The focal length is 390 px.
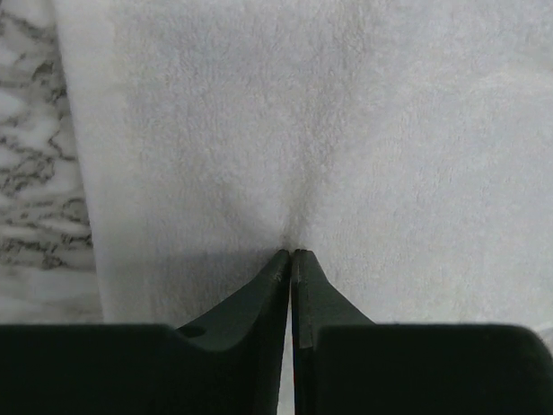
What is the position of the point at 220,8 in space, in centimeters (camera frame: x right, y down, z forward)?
(-1.7, -6.0, 11.8)

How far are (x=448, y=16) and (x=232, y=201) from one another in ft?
0.365

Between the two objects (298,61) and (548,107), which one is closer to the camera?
(298,61)

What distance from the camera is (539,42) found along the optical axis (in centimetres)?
17.1

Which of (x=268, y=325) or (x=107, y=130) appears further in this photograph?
(x=107, y=130)

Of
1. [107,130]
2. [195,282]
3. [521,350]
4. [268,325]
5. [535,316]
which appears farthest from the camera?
[535,316]

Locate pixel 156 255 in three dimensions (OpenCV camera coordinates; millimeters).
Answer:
(-39, 16, 132)

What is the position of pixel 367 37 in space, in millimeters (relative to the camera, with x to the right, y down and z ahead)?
(33, -61, 137)

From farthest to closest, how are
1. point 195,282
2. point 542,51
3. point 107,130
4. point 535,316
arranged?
point 535,316 > point 542,51 > point 195,282 > point 107,130

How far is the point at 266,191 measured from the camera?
141 mm

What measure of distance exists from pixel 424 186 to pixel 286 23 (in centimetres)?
9.1

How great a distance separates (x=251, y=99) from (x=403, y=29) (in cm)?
6.5

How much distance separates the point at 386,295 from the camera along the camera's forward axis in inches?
7.07

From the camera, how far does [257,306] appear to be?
90 mm

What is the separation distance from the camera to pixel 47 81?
0.355 ft

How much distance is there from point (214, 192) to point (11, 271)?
0.204 ft

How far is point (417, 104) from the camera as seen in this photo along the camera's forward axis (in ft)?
0.508

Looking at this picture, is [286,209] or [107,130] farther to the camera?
[286,209]

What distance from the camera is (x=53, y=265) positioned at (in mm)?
122

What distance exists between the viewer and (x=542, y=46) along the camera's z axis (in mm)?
172

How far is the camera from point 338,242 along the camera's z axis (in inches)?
6.28

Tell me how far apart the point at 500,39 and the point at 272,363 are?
0.536ft

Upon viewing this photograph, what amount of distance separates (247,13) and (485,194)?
142 mm
